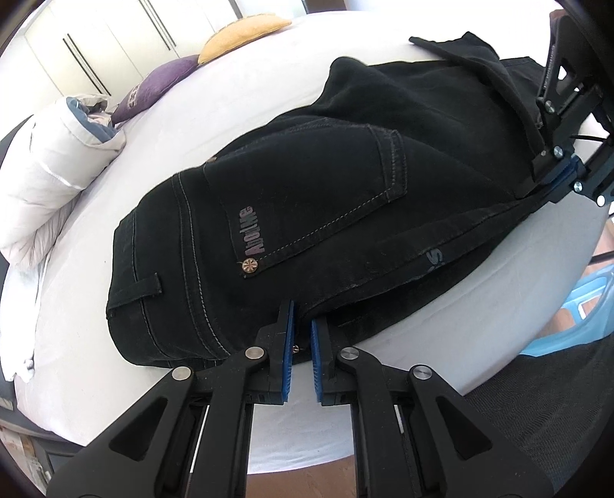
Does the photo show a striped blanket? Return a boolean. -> False
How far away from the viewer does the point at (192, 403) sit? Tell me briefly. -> Close to 60 mm.
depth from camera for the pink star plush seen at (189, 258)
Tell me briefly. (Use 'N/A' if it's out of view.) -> N/A
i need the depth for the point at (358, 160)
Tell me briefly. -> Its depth is about 131 mm.
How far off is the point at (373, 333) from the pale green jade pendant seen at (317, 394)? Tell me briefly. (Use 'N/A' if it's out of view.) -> N/A
